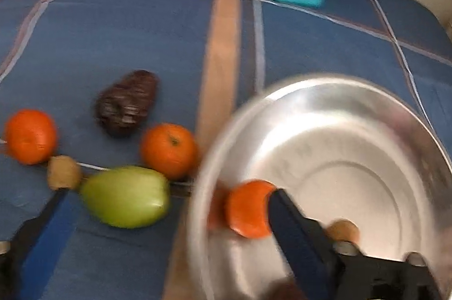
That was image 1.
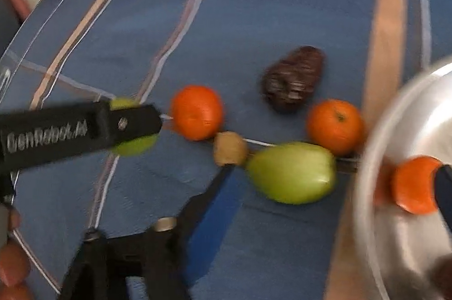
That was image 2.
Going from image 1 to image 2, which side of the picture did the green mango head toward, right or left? right
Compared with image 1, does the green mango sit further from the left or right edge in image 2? left
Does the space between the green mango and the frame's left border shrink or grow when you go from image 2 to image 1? shrink
